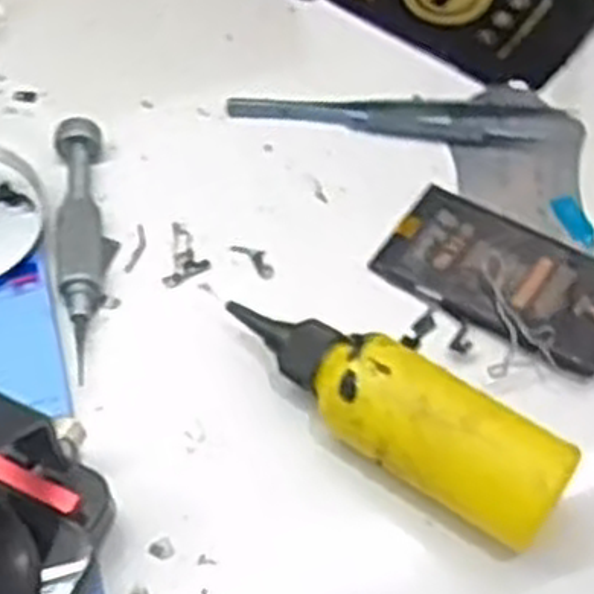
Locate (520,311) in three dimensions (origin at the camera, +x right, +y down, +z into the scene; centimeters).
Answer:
(7.7, 0.5, 37.8)

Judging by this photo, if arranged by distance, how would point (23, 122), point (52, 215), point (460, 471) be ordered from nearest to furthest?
1. point (460, 471)
2. point (52, 215)
3. point (23, 122)

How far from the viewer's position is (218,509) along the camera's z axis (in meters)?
0.344

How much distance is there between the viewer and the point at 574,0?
0.470 meters

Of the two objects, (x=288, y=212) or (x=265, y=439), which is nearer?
(x=265, y=439)

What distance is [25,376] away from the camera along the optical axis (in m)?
0.361

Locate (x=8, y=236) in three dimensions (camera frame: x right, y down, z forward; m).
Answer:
(-0.103, -0.021, 0.390)

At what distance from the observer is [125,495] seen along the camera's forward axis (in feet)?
1.133

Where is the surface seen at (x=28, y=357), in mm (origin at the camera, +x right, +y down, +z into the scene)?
(-91, 20, 366)

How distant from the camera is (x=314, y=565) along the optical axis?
1.093ft

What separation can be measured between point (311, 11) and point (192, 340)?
16.9 centimetres

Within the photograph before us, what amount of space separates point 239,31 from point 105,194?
101 mm

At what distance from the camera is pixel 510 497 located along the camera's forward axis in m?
0.315

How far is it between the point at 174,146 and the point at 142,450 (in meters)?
0.131

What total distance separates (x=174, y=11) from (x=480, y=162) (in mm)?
148

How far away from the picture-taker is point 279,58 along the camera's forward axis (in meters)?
0.455

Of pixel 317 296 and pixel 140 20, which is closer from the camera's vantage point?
pixel 317 296

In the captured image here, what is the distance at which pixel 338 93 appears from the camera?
0.442m

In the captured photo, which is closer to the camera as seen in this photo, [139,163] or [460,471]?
[460,471]

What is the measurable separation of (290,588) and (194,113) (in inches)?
7.87

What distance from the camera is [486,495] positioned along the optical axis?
1.044 feet

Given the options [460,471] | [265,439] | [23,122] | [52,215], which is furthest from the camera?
[23,122]

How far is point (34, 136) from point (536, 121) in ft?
0.646
